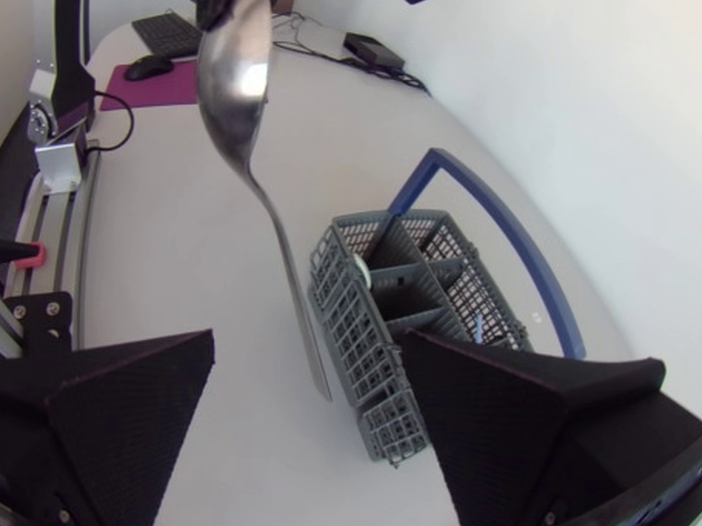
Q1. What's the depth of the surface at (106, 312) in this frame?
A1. ~30.0 centimetres.

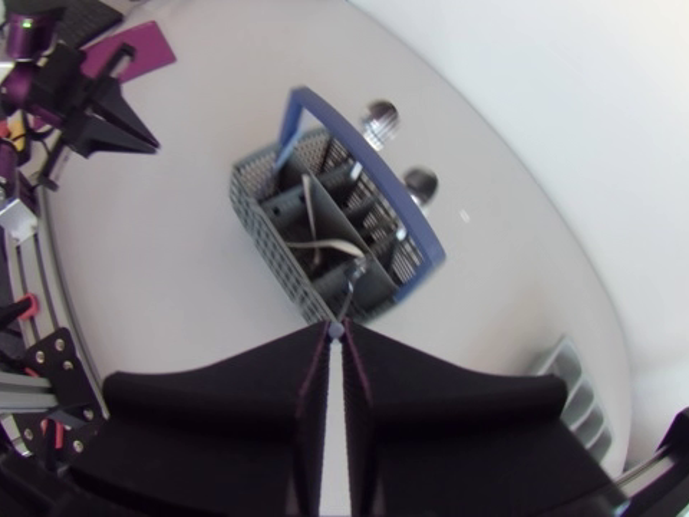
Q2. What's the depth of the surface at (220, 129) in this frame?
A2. ~48.6 centimetres.

